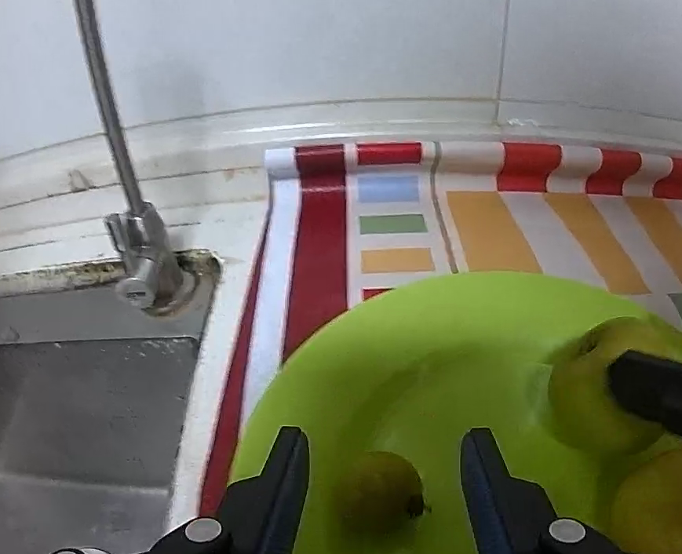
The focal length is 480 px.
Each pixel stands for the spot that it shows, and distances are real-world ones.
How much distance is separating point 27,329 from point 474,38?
0.350 m

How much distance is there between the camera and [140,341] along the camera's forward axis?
26.4 cm

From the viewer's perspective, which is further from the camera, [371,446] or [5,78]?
[5,78]

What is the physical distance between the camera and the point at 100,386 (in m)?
0.242

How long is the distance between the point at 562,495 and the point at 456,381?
0.216 ft

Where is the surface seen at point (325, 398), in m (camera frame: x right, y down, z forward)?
(-0.006, 0.047, 0.184)

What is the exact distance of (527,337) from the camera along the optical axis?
0.677 ft

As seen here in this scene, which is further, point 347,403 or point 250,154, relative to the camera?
point 250,154

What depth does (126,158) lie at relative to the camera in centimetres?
22.9

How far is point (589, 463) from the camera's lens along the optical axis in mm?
162

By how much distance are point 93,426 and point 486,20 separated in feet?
1.087

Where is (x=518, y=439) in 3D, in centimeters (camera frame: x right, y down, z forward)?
(7.0, 6.4, 17.4)

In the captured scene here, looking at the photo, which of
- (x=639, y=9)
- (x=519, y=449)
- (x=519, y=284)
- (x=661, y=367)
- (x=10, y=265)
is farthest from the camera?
(x=10, y=265)

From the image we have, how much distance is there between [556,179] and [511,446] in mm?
219

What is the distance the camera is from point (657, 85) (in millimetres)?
283

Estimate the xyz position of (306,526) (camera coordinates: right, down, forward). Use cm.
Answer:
(-1.3, 8.3, 14.6)

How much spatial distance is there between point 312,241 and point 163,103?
0.479 ft

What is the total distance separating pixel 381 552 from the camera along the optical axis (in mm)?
143

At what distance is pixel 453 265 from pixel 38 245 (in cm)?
30.9

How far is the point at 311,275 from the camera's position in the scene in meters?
0.269

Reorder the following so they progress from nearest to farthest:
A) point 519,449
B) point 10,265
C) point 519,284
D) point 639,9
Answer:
point 519,449, point 519,284, point 639,9, point 10,265

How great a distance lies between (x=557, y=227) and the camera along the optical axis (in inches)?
11.41

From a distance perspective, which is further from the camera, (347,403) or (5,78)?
(5,78)
